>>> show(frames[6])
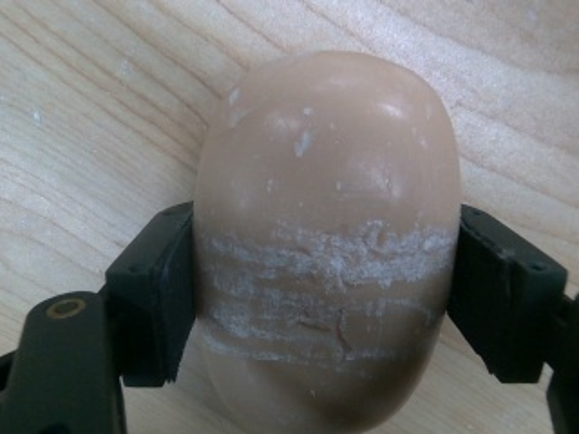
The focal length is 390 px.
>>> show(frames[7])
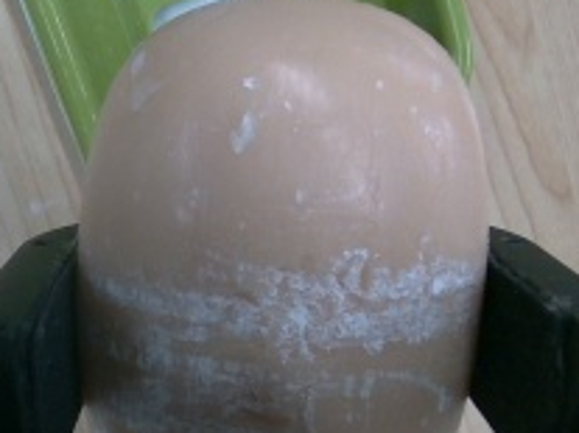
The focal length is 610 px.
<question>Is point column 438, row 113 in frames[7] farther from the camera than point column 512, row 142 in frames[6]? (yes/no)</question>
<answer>No</answer>
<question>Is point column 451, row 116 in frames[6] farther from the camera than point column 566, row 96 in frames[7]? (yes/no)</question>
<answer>No</answer>
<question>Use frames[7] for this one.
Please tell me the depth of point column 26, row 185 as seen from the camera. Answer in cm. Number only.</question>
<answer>16.0</answer>
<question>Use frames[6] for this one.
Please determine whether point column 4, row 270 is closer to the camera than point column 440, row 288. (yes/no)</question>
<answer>No</answer>
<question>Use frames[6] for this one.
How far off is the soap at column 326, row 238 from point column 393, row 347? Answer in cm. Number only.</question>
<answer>2.6</answer>
